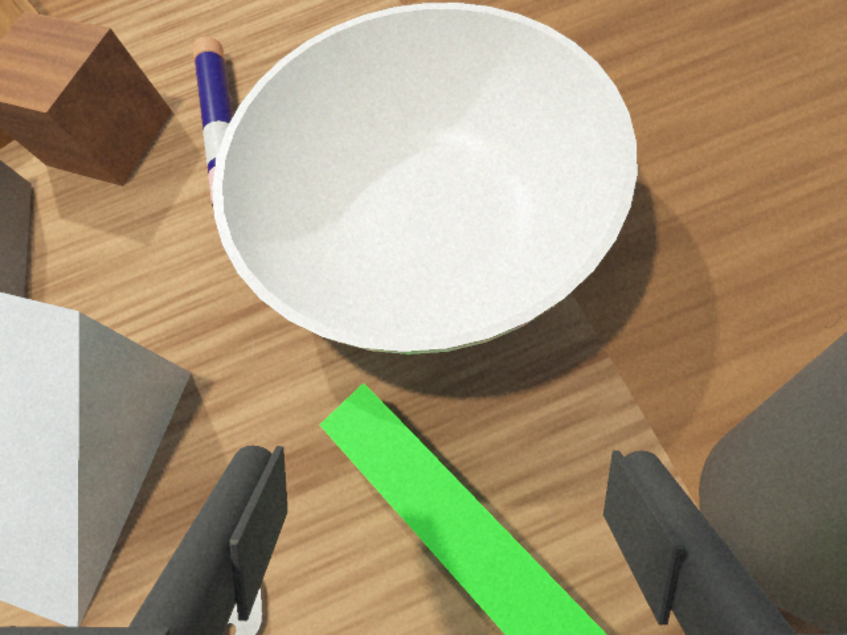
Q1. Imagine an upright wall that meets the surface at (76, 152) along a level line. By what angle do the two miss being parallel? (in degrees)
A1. 0°

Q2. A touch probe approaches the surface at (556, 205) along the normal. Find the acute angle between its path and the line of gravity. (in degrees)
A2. 44°

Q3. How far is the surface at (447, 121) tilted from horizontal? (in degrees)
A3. 37°

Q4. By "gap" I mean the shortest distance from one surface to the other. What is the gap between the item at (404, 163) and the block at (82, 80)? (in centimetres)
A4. 7cm

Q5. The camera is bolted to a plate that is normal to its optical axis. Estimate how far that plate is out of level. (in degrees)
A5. 23°

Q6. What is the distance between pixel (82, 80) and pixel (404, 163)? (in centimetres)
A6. 12cm

